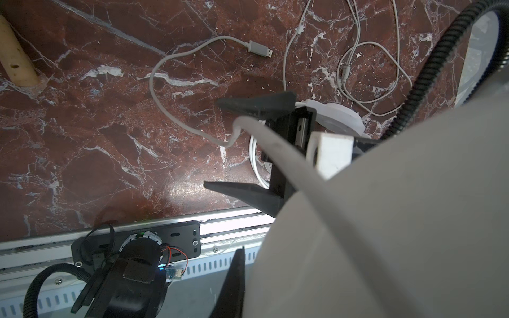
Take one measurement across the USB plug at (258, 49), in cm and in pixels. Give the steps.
Physical span ≈ 4.8 cm
Edge pixels: (248, 45), (271, 54)
Span in the image = √((271 - 248)² + (54 - 45)²) = 25 px
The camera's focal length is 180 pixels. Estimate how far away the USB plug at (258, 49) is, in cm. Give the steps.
Depth = focal length · physical span / span in the image = 180 · 4.8 / 25 = 34.6 cm
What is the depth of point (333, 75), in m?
0.394
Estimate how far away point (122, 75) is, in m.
0.276
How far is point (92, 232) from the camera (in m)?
0.295
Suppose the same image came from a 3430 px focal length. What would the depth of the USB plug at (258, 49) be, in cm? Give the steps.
Depth = focal length · physical span / span in the image = 3430 · 4.8 / 25 = 658.6 cm
